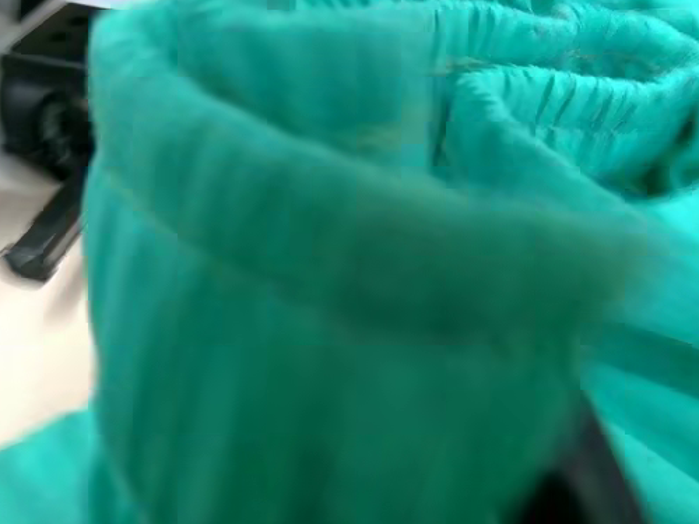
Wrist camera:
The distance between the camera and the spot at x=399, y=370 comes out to six centimetres.
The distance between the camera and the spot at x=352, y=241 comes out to seven centimetres.
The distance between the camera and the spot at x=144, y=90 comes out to eight centimetres.
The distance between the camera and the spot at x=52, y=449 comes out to ten centimetres.
